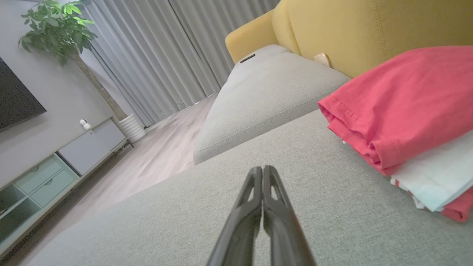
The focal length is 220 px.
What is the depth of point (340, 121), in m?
0.24
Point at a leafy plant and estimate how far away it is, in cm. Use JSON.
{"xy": [58, 28], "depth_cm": 244.8}
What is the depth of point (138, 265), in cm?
26.2
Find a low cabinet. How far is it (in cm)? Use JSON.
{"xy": [45, 174], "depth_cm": 181.5}
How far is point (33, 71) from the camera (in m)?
2.36
